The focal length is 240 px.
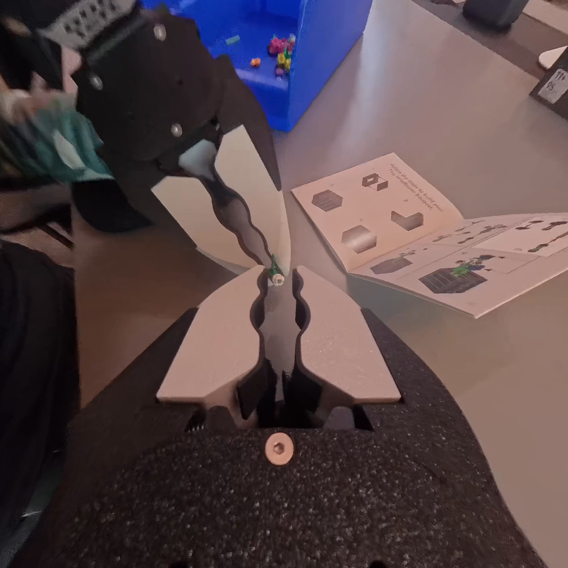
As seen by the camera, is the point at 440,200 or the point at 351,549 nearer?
the point at 351,549

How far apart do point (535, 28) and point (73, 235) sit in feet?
2.23

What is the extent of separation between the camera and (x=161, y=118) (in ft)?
0.41

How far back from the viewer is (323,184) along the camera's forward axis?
0.23 meters

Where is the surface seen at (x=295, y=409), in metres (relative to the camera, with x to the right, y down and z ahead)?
(0.007, 0.080, 0.152)

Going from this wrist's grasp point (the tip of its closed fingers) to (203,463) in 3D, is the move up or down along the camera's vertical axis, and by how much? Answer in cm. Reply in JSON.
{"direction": "down", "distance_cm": 4.4}

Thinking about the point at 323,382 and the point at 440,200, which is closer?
the point at 323,382

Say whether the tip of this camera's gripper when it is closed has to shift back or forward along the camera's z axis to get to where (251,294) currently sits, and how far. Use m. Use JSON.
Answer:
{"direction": "back", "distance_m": 0.042}

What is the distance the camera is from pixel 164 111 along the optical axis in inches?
4.95

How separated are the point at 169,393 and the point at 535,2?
2.462 ft

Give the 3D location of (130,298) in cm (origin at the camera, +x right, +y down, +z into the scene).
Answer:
(-12.1, 1.2, 18.8)

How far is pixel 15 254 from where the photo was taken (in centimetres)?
19.1

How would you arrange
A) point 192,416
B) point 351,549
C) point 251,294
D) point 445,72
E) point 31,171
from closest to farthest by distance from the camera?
point 351,549 → point 192,416 → point 251,294 → point 31,171 → point 445,72

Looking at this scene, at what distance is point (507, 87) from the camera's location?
0.30 meters

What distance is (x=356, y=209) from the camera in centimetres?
21.6

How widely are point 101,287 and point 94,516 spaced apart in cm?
19.4

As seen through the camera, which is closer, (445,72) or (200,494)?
(200,494)

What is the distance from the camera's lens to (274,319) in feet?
0.58

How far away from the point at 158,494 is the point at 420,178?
0.28 meters

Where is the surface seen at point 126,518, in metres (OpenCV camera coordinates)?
(-0.027, 0.040, 0.041)

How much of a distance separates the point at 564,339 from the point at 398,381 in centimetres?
19.0

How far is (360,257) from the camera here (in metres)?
0.19

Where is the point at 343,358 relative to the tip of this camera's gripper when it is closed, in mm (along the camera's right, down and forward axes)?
(20, 32, -70)

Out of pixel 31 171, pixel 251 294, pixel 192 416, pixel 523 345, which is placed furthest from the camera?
pixel 31 171

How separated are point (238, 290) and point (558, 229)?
178 millimetres

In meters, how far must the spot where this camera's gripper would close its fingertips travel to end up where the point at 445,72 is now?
0.38

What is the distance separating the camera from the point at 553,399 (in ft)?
0.49
